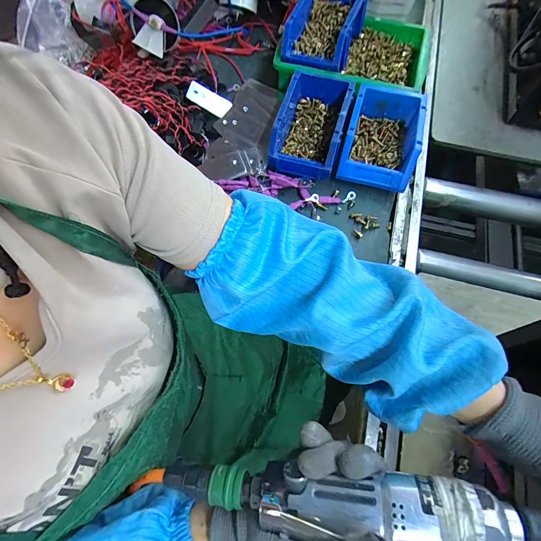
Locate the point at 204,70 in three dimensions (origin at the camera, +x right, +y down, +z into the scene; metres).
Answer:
(-0.122, -0.369, 0.578)

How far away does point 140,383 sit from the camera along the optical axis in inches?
9.04

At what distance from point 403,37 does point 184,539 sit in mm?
790

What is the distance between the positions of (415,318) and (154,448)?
221 mm

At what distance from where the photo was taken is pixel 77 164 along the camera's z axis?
17.5 cm

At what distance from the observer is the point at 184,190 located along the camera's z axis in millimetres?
225

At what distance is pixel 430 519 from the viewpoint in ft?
0.597

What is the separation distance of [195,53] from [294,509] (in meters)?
0.743

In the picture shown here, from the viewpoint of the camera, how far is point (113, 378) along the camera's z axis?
0.217 meters

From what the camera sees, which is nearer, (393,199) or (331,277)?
(331,277)

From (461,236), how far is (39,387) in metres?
0.940

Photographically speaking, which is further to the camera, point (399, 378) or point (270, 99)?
point (270, 99)

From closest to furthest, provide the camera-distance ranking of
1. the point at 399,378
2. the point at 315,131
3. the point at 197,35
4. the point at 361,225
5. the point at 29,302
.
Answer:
the point at 29,302 < the point at 399,378 < the point at 361,225 < the point at 315,131 < the point at 197,35

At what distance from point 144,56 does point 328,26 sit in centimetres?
33.3

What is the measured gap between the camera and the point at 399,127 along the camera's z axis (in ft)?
1.716

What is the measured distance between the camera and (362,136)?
531 mm

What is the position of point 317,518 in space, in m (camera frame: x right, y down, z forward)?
(0.029, 0.155, 0.195)

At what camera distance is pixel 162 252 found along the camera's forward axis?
0.782ft

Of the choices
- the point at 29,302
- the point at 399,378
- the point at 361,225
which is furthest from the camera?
the point at 361,225

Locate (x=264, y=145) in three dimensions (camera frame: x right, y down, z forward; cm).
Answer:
(-0.9, -20.5, 51.1)

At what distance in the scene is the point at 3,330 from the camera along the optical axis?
0.548 feet

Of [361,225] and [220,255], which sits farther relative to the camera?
[361,225]

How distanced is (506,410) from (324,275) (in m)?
0.156
